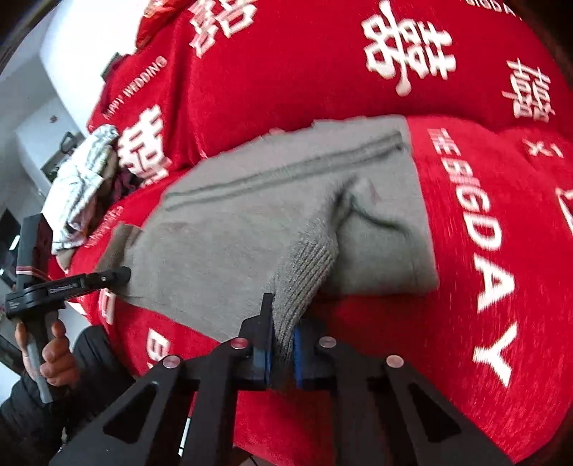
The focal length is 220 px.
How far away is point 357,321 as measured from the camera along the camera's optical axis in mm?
119

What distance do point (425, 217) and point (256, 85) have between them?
1.448ft

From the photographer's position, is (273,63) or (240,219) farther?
(273,63)

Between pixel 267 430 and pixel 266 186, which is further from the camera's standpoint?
pixel 266 186

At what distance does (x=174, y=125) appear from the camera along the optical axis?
550 mm

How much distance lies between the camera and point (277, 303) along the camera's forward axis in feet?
0.340

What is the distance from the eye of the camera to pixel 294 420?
0.095 metres

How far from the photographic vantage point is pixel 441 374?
7.8 centimetres

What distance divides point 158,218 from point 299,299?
32.0 cm

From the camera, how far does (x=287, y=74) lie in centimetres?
34.9

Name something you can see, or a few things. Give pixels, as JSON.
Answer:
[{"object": "striped cloth", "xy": [83, 179]}]

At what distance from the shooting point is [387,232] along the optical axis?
133 mm

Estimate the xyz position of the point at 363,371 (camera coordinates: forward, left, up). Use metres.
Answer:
(0.063, -0.028, -0.044)

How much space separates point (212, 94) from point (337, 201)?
490mm

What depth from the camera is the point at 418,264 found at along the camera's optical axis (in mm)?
114

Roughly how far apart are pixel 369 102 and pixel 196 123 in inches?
17.64

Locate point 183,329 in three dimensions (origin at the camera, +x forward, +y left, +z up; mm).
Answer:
(166, 83, -73)

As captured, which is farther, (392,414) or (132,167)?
(132,167)
